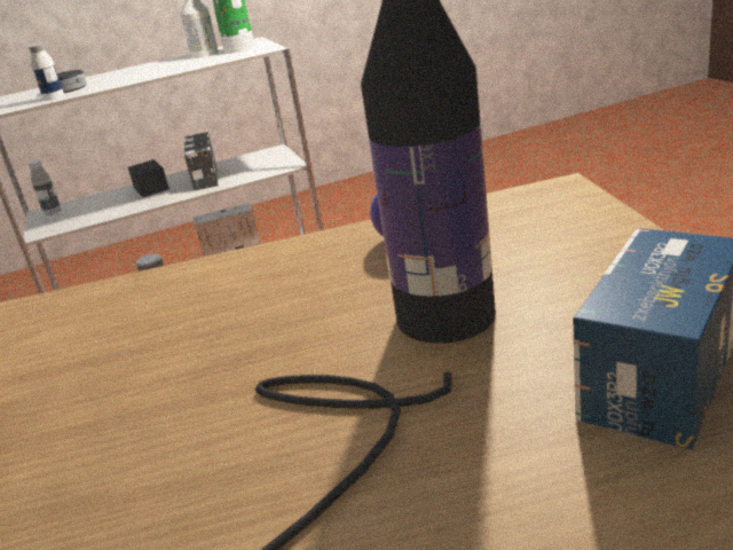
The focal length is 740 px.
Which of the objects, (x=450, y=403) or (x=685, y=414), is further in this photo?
(x=450, y=403)

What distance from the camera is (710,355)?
16.39 inches

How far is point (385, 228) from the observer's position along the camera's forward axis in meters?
0.53

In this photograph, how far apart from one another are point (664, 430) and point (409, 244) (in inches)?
7.74

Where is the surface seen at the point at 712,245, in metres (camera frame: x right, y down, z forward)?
(0.212, -0.018, 0.462)

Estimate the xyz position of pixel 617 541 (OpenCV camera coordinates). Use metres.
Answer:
(0.122, 0.130, 0.366)

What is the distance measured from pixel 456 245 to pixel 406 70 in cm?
12.3

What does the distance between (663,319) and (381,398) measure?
7.27 inches

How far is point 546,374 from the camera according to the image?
1.614 ft

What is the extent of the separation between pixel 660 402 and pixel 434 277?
0.556 feet

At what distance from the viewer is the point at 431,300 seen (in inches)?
20.73

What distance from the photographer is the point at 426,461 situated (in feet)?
1.43

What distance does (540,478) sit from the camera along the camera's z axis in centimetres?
41.1

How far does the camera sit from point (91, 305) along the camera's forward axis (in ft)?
2.24

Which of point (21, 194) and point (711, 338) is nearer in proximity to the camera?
point (711, 338)

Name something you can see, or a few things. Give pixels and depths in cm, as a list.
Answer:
- box (659, 335): 39.1 cm

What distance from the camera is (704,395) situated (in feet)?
1.38
